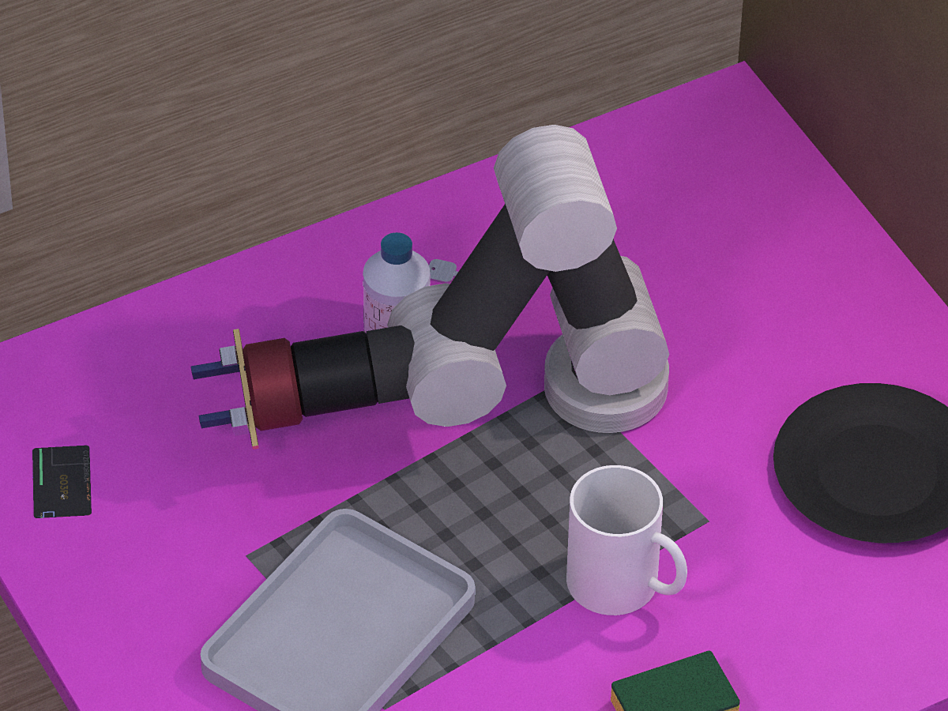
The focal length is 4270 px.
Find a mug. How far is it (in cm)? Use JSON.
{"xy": [618, 541], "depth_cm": 384.6}
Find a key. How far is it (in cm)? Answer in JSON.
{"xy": [442, 271], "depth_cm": 420.7}
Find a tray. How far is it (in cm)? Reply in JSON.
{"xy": [339, 621], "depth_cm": 391.3}
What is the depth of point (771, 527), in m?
3.998
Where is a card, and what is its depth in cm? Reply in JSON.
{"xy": [62, 481], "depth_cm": 402.4}
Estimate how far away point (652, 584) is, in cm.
391.2
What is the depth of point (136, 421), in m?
4.076
